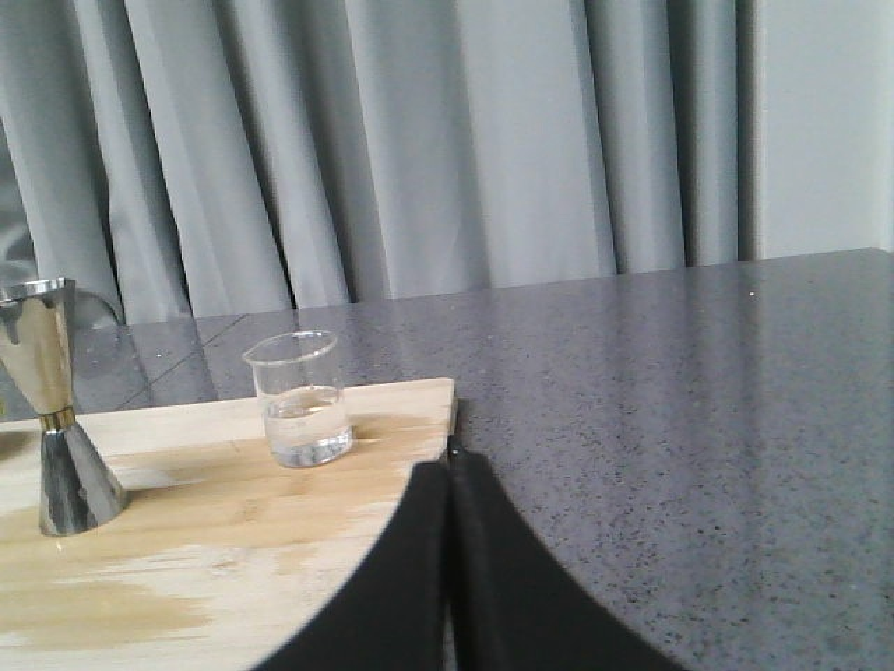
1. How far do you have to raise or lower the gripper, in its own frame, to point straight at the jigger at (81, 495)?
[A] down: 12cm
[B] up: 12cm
A
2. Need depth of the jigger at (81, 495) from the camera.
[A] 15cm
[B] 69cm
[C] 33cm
C
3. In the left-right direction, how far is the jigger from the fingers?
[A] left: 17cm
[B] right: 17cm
A
